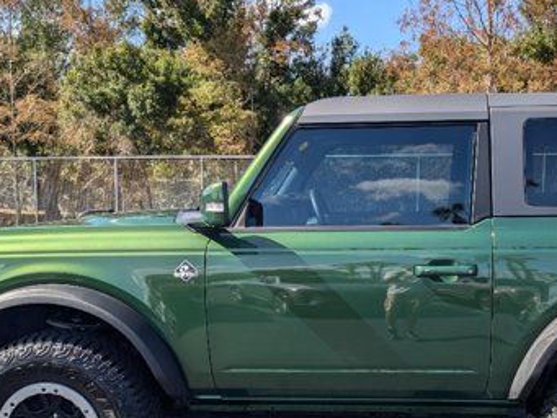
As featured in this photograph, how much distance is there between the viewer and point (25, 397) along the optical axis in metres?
3.93

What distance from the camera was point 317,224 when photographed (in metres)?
3.86

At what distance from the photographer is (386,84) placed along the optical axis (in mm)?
33076

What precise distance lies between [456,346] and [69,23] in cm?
2990

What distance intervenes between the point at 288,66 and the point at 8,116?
10.2 m

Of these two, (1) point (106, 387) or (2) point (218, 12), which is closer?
(1) point (106, 387)

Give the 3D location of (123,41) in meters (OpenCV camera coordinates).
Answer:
(-5.46, -5.92, 30.11)

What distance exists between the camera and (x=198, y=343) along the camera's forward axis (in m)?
3.83

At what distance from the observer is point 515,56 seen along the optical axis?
20.6m

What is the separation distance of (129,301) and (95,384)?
0.42 m

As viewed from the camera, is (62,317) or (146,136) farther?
(146,136)

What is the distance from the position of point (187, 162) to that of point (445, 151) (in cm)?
1650

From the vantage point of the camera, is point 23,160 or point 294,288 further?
point 23,160

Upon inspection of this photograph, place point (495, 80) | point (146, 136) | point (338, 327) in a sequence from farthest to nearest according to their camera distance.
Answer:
point (146, 136), point (495, 80), point (338, 327)

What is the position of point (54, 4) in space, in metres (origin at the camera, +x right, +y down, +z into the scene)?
(-8.23, -7.57, 31.85)

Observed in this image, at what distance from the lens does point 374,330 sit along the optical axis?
365cm

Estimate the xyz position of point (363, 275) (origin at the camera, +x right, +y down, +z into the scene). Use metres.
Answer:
(0.39, 0.30, 3.65)

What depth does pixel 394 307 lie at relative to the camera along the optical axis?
3.62 metres

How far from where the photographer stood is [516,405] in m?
3.70

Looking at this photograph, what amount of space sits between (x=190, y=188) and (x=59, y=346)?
52.0 ft

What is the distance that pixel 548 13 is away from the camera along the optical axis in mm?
22228

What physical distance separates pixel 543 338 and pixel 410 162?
1058mm

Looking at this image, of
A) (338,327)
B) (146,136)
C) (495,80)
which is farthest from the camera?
(146,136)
